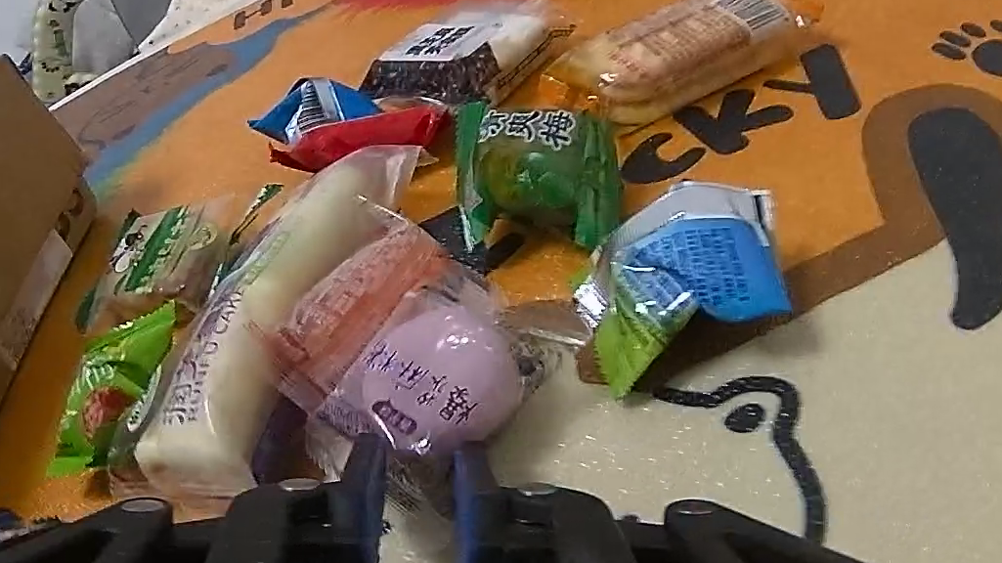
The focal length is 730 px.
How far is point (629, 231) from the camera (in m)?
0.179
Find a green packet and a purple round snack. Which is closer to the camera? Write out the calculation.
Green packet: pixel (544, 166), depth ≈ 20.6 cm
Purple round snack: pixel (441, 378), depth ≈ 16.9 cm
Compare the depths: 16.9 < 20.6
Answer: purple round snack
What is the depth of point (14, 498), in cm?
23.0
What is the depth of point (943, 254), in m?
0.165
